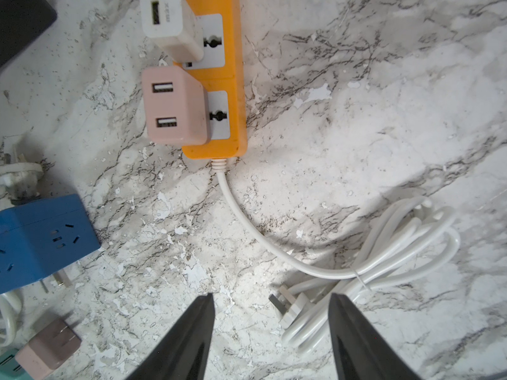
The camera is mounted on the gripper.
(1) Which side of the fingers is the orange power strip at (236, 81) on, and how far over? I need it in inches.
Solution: About 0.9 inches left, I think.
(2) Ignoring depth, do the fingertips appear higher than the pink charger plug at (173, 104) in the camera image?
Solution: No.
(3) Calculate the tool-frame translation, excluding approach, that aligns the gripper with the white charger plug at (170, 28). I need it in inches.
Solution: It's 2.3 inches left and 4.3 inches up in the gripper's frame.
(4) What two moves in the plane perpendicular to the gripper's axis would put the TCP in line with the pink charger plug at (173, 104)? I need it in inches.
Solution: The alignment correction needed for the pink charger plug at (173, 104) in the gripper's own frame is 2.2 inches left and 2.9 inches up.
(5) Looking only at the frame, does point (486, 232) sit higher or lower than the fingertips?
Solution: In the frame, point (486, 232) appears higher than the fingertips.
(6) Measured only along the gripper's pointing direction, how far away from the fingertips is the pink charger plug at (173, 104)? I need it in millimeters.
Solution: 69 millimeters or so.
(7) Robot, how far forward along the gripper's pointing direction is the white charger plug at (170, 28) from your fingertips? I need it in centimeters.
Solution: That'd be 9.0 centimeters.
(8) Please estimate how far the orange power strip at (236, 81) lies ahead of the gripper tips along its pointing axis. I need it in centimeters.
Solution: That'd be 11.7 centimeters.
